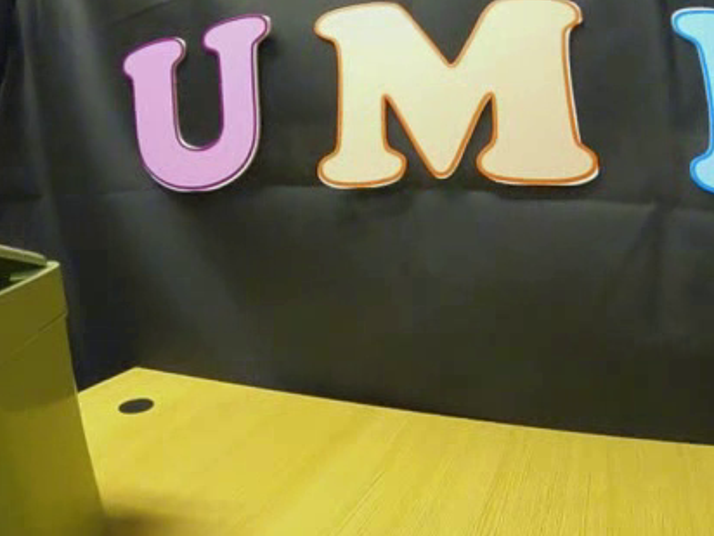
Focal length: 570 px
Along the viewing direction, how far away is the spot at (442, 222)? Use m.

Approx. 0.687 metres.

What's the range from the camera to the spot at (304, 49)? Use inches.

Approx. 29.3 inches.

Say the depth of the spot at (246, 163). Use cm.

Approx. 78.9 centimetres.

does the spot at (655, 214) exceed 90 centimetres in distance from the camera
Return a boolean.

False

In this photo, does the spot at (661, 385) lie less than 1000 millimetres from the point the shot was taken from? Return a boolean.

True

